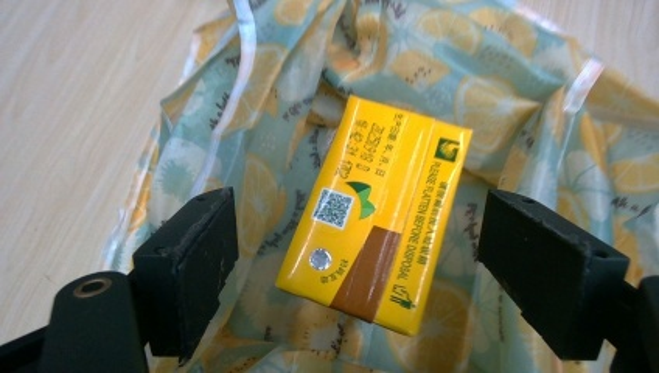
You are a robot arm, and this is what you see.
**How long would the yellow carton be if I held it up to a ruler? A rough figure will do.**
63 mm

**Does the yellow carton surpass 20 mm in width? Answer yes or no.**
Yes

